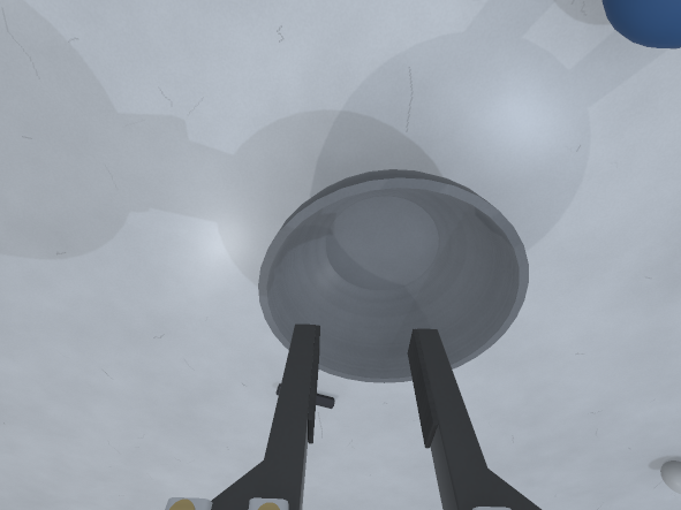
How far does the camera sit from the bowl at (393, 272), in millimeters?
160 millimeters
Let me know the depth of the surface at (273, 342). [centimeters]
19.4 centimeters
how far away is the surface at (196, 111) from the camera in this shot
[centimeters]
12.4 centimeters
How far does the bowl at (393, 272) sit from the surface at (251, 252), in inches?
2.6 inches
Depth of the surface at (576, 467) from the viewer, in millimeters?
269 millimeters
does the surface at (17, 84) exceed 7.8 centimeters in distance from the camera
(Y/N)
Y
